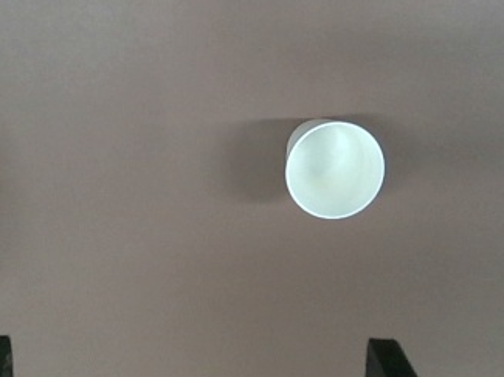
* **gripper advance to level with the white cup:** 384 mm
